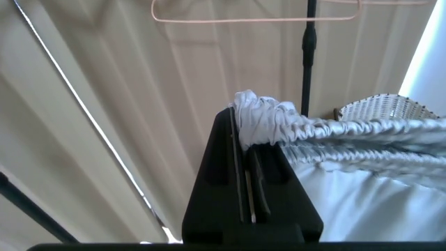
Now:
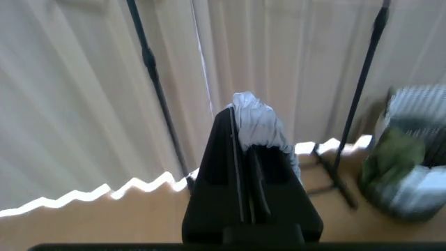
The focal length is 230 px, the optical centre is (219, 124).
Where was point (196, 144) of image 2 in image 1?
[126, 217]
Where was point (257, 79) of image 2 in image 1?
[182, 126]
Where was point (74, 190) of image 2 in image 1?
out of view
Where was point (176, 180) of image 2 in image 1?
out of view
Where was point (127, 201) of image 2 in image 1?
out of view
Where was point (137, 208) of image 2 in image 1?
out of view
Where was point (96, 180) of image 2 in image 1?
out of view
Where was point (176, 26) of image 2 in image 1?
[39, 82]
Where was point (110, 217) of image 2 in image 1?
out of view
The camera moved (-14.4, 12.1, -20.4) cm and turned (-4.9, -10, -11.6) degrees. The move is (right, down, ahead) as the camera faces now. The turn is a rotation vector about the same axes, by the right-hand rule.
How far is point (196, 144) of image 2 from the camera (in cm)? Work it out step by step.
Match in image 1: (126, 217)
Lens distortion: small
Without the rotation = (126, 217) rotated by (4.9, 10, 11.6) degrees = (158, 176)
Shift in x = 158 − 196 = -38 px
Pixels from centre = 158 − 219 = -61 px
Depth = (focal length × move right − pixels from centre × move ahead) ÷ shift = (230 × (-14.4) − (-61) × (-20.4)) ÷ (-38) = (-3312 − 1244.4) ÷ (-38) = -4556.4 ÷ (-38) = 119.9 cm
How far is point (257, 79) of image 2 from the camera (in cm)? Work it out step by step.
Match in image 1: (182, 126)
Lens distortion: small
Without the rotation = (182, 126) rotated by (4.9, 10, 11.6) degrees = (224, 103)
Shift in x = 224 − 257 = -33 px
Pixels from centre = 224 − 219 = 5 px
Depth = (focal length × move right − pixels from centre × move ahead) ÷ shift = (230 × (-14.4) − 5 × (-20.4)) ÷ (-33) = (-3312 − (-102)) ÷ (-33) = -3210 ÷ (-33) = 97.3 cm
